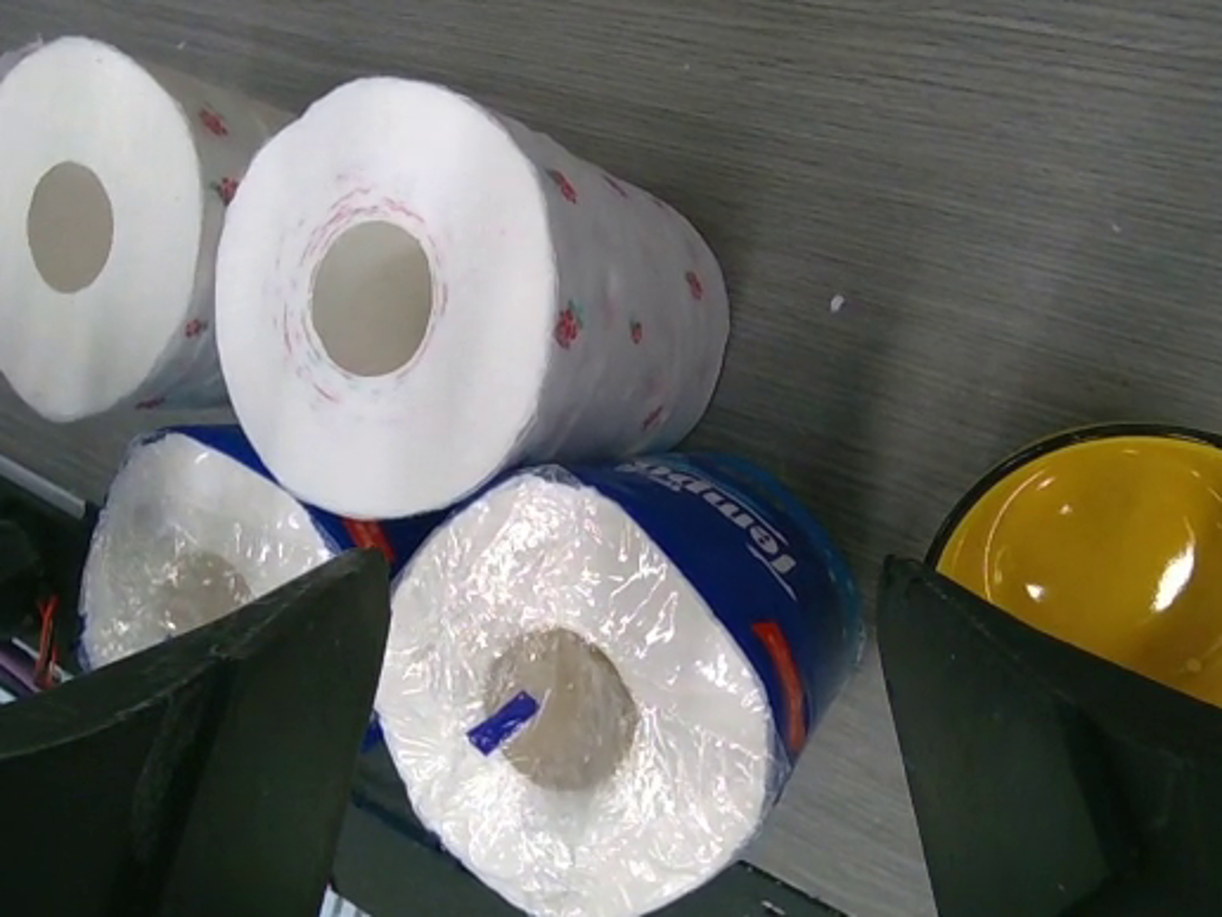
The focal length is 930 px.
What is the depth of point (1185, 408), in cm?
25.8
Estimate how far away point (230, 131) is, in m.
0.262
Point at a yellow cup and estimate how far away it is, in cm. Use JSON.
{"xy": [1168, 553], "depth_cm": 25.5}
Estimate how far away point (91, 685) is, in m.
0.089
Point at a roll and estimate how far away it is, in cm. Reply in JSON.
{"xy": [458, 306], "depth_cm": 21.6}
